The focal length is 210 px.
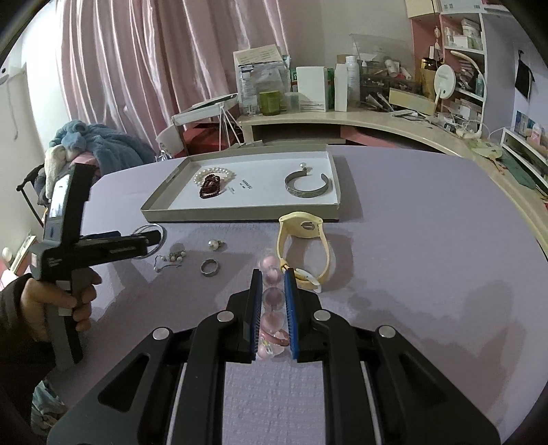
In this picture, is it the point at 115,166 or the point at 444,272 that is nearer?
the point at 444,272

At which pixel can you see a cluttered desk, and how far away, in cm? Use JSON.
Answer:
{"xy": [359, 123], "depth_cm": 62.5}

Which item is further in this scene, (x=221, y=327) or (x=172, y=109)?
(x=172, y=109)

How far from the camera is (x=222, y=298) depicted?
0.195 m

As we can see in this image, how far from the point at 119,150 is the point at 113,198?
0.737 m

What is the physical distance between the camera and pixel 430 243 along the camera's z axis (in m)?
0.205

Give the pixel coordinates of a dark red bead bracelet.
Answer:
(210, 186)

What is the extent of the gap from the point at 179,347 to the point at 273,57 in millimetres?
981

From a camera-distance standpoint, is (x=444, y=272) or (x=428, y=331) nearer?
(x=428, y=331)

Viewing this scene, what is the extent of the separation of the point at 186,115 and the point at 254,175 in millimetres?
527

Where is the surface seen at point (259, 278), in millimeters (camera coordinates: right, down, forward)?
(-7, 29, 109)

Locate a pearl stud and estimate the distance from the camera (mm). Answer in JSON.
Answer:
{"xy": [215, 243], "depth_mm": 242}

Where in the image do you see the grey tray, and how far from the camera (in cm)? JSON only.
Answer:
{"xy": [239, 215], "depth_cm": 26.6}

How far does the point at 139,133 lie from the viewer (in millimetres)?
1069

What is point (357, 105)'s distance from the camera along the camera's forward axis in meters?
0.796

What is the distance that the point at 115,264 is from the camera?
246mm

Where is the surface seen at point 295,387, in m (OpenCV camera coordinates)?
(0.017, 0.127, 0.125)

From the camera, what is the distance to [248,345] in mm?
63

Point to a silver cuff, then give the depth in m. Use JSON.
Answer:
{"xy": [308, 186], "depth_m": 0.318}

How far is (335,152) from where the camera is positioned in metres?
0.403

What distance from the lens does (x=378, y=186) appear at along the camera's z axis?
0.302 meters

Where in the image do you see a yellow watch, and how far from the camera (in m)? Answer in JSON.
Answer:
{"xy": [303, 247], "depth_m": 0.232}

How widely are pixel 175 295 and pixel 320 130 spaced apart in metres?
0.764
